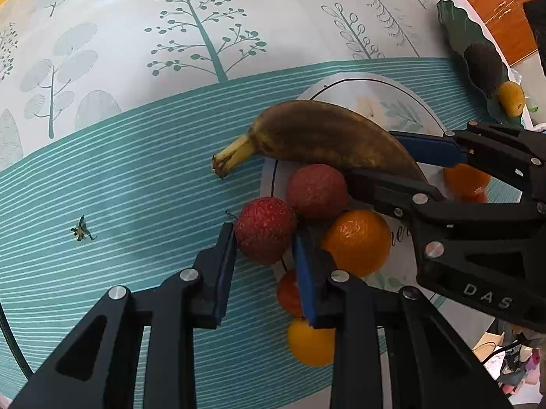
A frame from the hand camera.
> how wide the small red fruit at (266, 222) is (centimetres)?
2.7
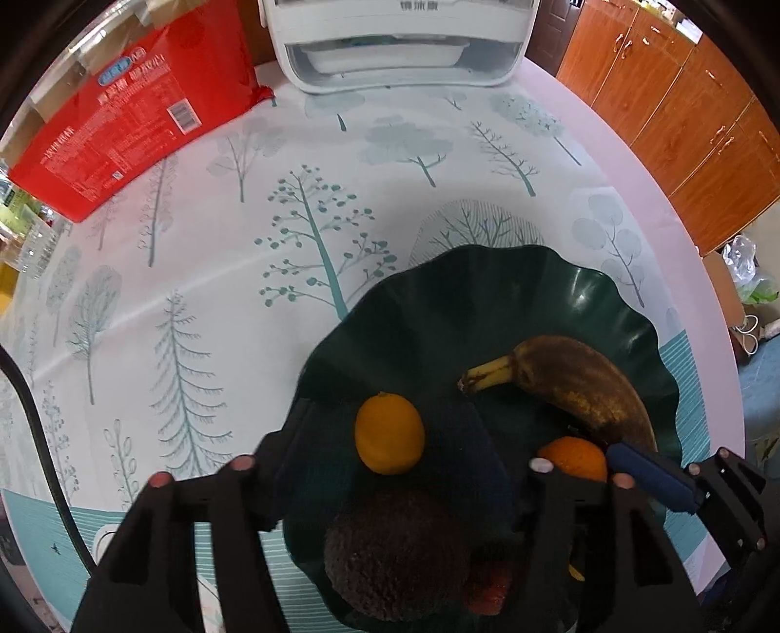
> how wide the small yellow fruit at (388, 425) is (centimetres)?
3.0
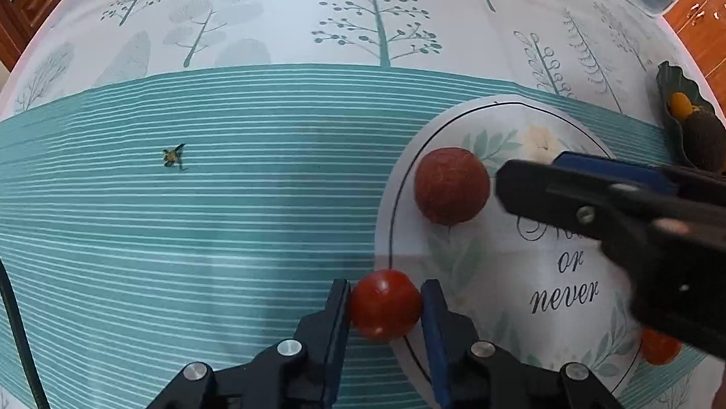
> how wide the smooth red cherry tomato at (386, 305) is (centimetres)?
2.7
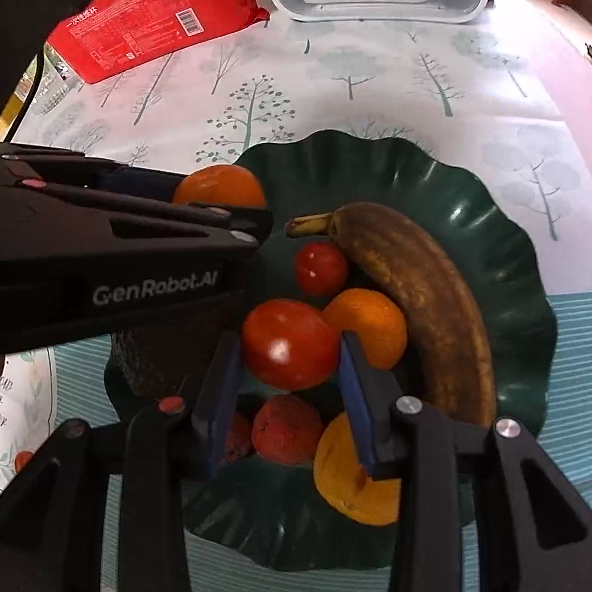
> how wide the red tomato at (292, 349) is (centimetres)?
3.3
